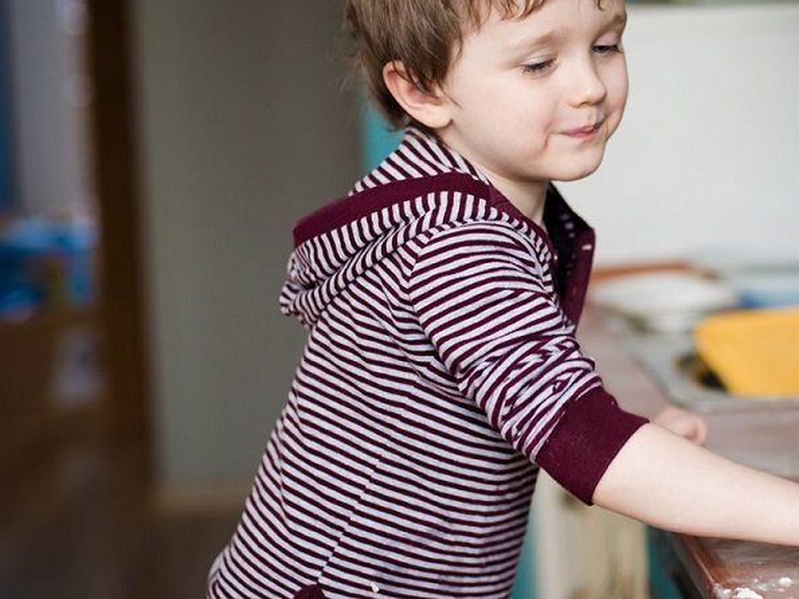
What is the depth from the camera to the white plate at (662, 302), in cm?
215.6
